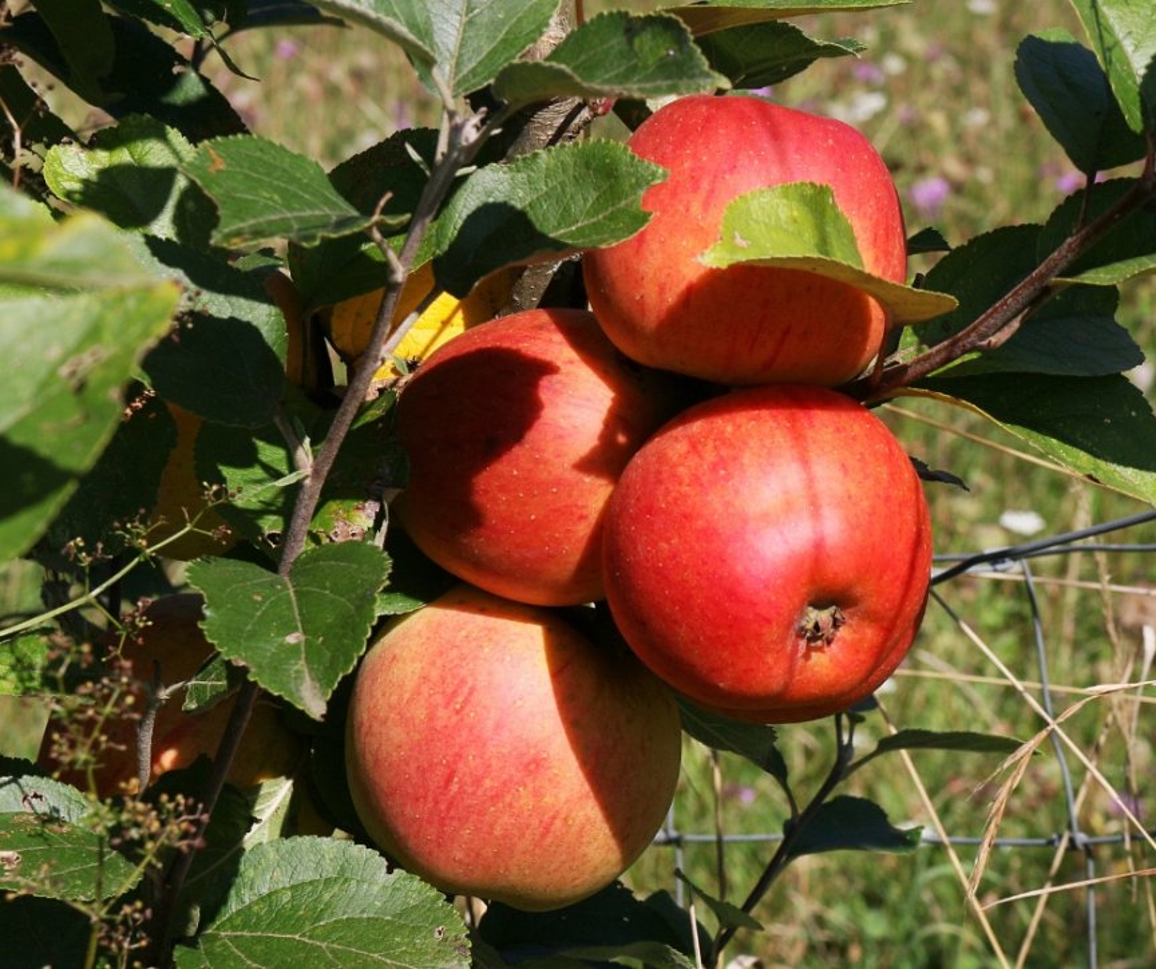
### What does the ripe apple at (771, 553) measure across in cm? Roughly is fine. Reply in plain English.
7cm, roughly.

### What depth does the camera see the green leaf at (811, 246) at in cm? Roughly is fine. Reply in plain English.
Close to 45cm.

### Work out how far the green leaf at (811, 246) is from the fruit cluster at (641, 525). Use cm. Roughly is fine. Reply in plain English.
Around 7cm.

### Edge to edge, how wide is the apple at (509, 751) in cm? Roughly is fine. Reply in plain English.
Approximately 8cm.

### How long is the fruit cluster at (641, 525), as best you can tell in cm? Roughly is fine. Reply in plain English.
I'd say 20cm.

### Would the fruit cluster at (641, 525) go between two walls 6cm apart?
nope

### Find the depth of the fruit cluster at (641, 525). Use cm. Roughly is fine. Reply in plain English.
I'd say 48cm.

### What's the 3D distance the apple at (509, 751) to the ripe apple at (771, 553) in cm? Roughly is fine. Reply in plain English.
Just about 9cm.

